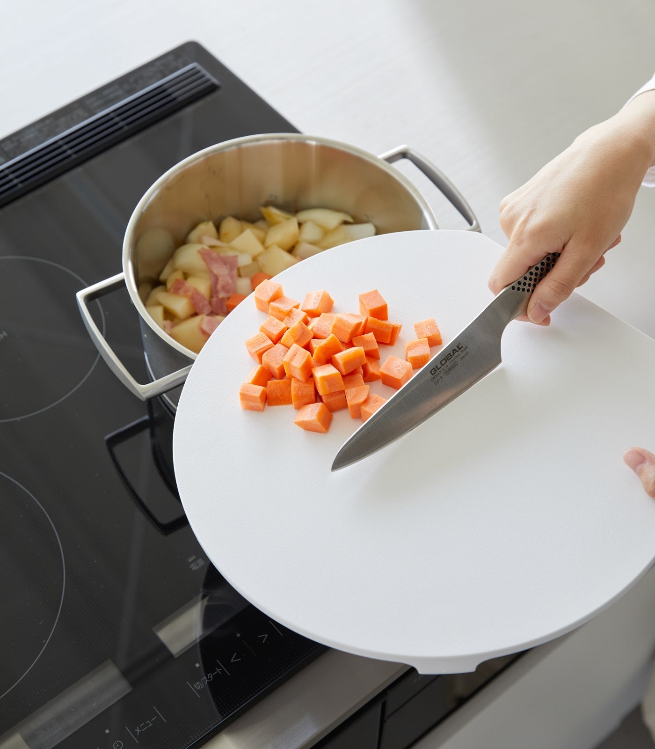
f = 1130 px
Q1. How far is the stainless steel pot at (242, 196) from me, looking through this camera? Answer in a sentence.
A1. The z-distance from the camera to the stainless steel pot at (242, 196) is 899 mm.

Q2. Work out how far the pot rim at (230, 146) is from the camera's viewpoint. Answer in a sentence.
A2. From where the picture was taken, the pot rim at (230, 146) is about 845 mm away.

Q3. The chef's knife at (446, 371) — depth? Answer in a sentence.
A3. The distance from the camera to the chef's knife at (446, 371) is 687 mm.

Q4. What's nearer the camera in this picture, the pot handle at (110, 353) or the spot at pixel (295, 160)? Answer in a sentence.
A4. The nearer to the camera, of the pot handle at (110, 353) and the spot at pixel (295, 160), is the pot handle at (110, 353).

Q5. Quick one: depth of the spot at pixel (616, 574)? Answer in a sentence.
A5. Judging by eye, the spot at pixel (616, 574) is 641 mm from the camera.

